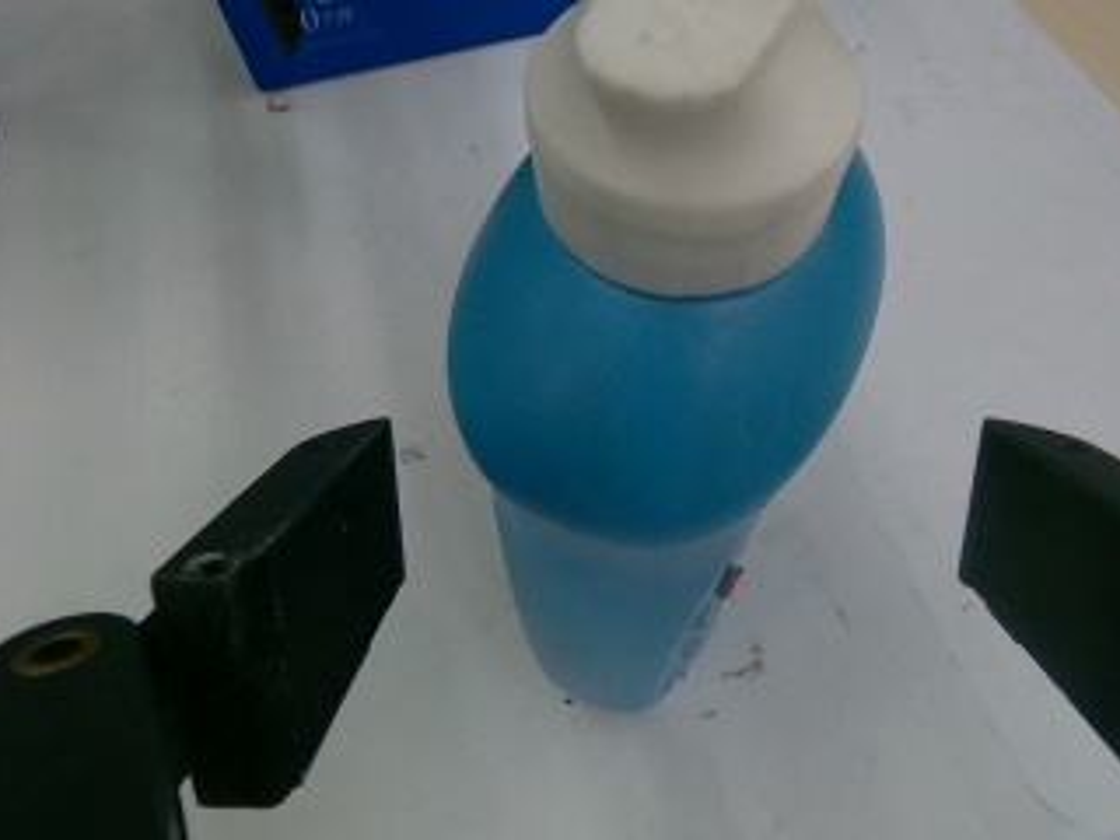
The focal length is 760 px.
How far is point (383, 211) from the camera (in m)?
0.310
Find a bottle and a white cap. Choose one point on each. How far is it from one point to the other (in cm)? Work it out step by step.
Bottle: at (666, 306), depth ≈ 7.7 cm
White cap: at (691, 96), depth ≈ 5.9 cm
Difference in the image plane ≈ 1.4 cm
Depth difference = 7.7 - 5.9 = 1.8 cm
Straight-line distance = sqrt(difference in the image plane^2 + depth difference^2) = sqrt(1.4^2 + 1.8^2) = 2.3 cm
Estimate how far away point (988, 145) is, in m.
0.331
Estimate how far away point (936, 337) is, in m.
0.283
